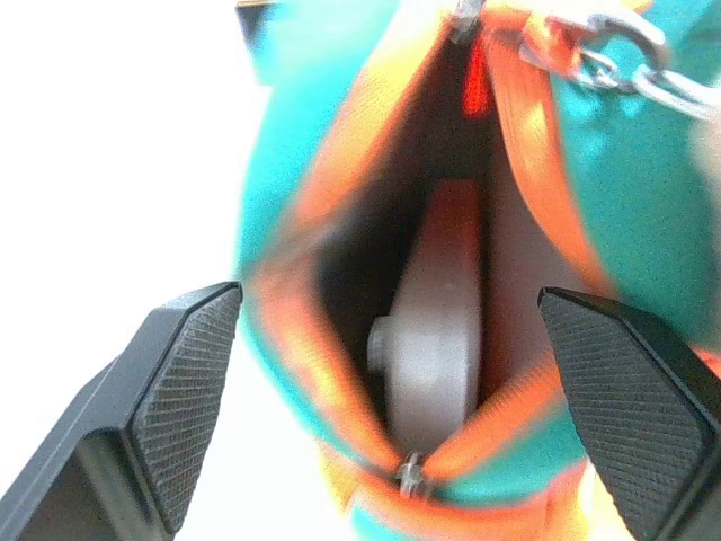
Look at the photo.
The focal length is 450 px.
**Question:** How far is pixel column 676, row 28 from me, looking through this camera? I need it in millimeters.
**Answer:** Pixel column 676, row 28 sits about 68 millimeters away.

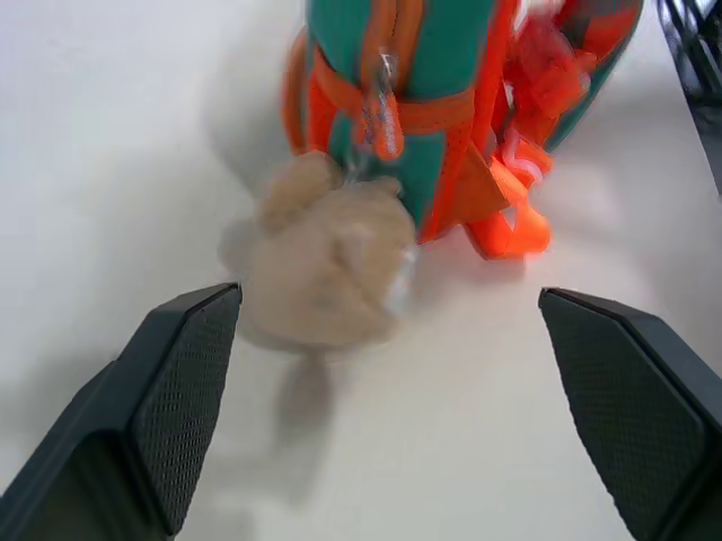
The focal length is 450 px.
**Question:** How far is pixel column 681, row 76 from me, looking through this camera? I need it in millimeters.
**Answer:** Pixel column 681, row 76 sits about 376 millimeters away.

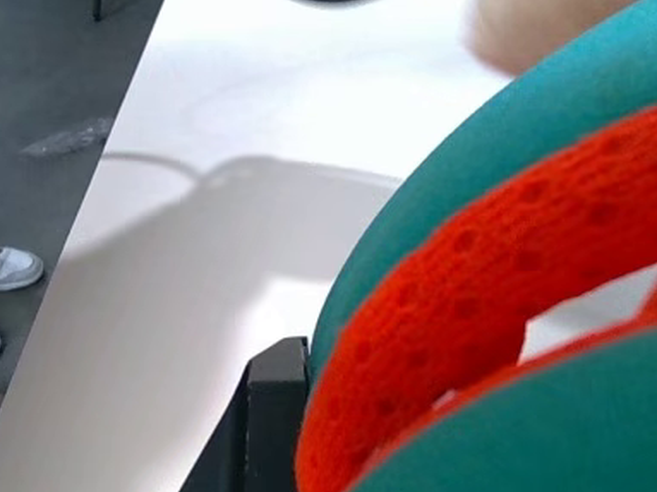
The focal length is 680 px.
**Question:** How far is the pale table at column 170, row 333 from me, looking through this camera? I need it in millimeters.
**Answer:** The pale table at column 170, row 333 sits about 286 millimeters away.

